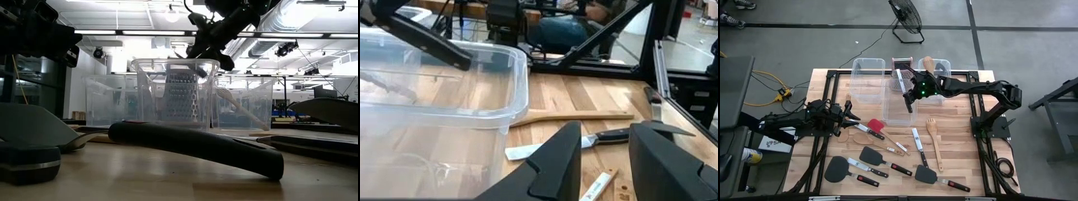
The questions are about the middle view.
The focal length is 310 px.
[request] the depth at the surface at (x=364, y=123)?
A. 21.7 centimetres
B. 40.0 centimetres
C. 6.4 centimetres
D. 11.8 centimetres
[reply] A. 21.7 centimetres
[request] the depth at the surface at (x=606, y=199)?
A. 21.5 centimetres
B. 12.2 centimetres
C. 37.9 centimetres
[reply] C. 37.9 centimetres
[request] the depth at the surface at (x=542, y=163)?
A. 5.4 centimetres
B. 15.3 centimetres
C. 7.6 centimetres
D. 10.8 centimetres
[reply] C. 7.6 centimetres
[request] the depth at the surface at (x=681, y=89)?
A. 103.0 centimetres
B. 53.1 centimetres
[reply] A. 103.0 centimetres
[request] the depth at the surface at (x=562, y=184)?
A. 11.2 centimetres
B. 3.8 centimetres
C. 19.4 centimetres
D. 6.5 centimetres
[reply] D. 6.5 centimetres
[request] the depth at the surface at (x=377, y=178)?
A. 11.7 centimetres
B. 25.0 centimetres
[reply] B. 25.0 centimetres
